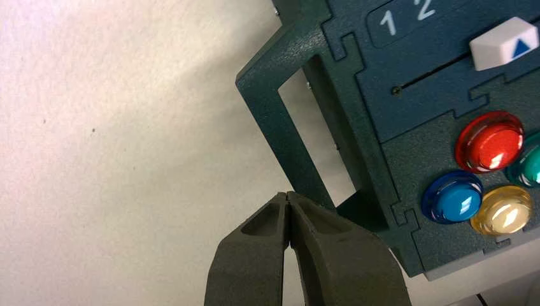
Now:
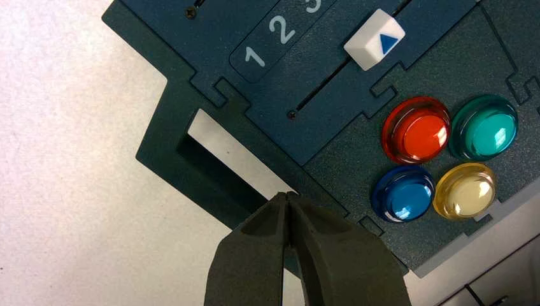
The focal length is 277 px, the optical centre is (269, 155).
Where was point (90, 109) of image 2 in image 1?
out of view
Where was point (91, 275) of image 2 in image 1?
[182, 166]
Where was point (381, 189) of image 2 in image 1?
moved
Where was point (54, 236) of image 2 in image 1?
[168, 110]
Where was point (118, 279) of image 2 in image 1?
[206, 180]
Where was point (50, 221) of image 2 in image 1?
[173, 91]
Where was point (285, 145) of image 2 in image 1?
moved
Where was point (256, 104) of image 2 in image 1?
moved
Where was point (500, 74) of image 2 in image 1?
out of view
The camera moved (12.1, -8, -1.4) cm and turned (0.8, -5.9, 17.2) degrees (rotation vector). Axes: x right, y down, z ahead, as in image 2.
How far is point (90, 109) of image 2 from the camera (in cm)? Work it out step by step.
In image 1: out of view, so can't triangulate
Estimated depth ~ 19.8 cm
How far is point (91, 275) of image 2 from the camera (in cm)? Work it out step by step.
In image 1: (182, 166)
Lens distortion: small
Without the rotation = (182, 166) rotated by (-0.8, 5.9, -17.2) degrees = (219, 190)
Parallax in x = 219 - 91 = 128 px
Pixels from centre = 219 - 269 = -50 px
Depth = (focal length * move right - pixels from centre * move ahead) / parallax = (277 * 12.1 - (-50) * (-1.4)) / 128 = (3351.7 - 70) / 128 = 3281.7 / 128 = 25.6 cm
